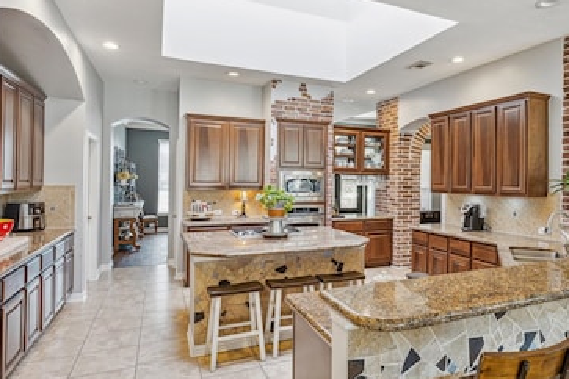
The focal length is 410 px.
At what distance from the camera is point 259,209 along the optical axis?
21.0ft

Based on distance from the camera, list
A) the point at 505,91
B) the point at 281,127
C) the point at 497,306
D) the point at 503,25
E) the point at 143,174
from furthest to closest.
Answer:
the point at 143,174
the point at 281,127
the point at 505,91
the point at 503,25
the point at 497,306

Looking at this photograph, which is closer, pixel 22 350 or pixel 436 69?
pixel 22 350

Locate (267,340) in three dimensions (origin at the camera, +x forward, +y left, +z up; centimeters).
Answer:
(373, 12, -135)

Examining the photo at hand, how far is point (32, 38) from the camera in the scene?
362 centimetres

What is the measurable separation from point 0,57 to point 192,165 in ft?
7.93

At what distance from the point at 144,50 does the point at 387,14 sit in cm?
286

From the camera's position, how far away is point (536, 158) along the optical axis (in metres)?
3.78

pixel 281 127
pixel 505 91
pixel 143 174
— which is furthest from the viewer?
pixel 143 174

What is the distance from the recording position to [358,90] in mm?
6254

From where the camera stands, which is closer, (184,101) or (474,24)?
(474,24)

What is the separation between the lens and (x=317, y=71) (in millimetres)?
5558

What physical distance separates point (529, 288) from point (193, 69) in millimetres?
5014

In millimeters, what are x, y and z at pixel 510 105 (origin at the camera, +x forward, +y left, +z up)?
(3976, -2419, 898)

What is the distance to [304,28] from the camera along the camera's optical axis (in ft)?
17.7

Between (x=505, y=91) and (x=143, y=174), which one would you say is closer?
(x=505, y=91)

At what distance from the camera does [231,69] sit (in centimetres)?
540

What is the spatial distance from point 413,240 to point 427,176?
119 inches

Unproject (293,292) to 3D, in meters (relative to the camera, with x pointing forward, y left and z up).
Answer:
(3.75, -0.12, -0.93)

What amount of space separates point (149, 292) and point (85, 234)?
107cm

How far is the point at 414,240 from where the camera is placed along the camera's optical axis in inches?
213

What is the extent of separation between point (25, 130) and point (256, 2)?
2.87 meters

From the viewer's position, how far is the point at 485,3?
3051mm
